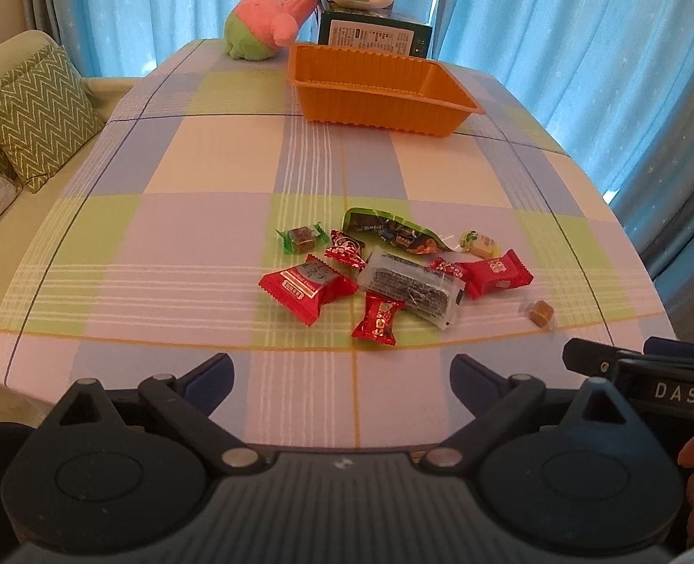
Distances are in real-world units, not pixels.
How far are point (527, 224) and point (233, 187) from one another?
13.73 inches

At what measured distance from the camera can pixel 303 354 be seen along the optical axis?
0.254 meters

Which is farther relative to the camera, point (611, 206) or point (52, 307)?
point (611, 206)

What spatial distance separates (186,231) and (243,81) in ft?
1.154

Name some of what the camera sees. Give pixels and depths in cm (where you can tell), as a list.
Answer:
- pink plush [272, 22]: 50.1 cm
- zigzag cushion [34, 117]
- clear dark bar [410, 290]
- green bag [389, 232]: 31.1 cm
- orange tray [379, 113]: 41.8 cm
- green box [375, 35]: 50.5 cm

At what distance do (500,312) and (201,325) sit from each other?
0.854ft

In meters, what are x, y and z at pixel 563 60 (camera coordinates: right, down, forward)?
(0.599, -0.602, 0.677)

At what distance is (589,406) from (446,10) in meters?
0.931

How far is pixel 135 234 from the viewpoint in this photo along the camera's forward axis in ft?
0.960

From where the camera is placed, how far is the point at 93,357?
217mm

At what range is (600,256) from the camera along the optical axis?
0.382 meters

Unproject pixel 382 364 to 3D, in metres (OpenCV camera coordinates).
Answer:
(0.027, 0.062, 0.258)

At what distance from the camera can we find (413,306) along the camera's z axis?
0.276 meters

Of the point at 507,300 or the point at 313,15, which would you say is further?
the point at 313,15

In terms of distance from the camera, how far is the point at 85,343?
0.221 m

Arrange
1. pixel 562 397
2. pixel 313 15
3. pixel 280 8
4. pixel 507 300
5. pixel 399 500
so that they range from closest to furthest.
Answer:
pixel 399 500 < pixel 562 397 < pixel 507 300 < pixel 280 8 < pixel 313 15

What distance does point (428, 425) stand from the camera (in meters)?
0.234

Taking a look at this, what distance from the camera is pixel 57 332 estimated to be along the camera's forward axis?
0.717 feet
